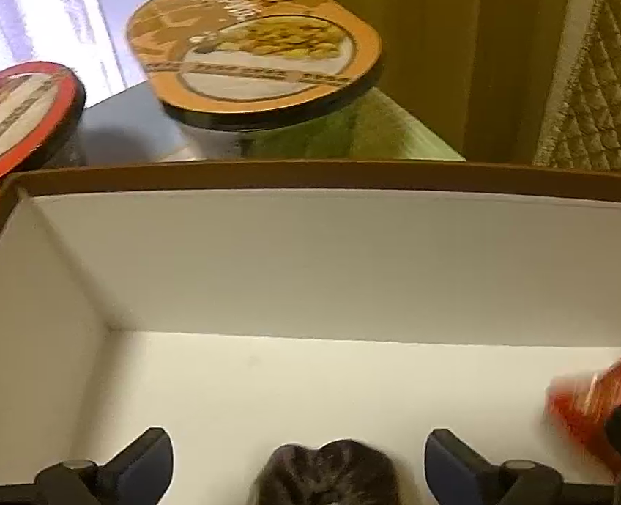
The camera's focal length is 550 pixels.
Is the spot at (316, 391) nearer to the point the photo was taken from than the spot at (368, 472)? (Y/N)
N
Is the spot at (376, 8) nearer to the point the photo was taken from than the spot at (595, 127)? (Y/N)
Y
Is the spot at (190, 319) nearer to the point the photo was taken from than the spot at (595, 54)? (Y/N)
Y
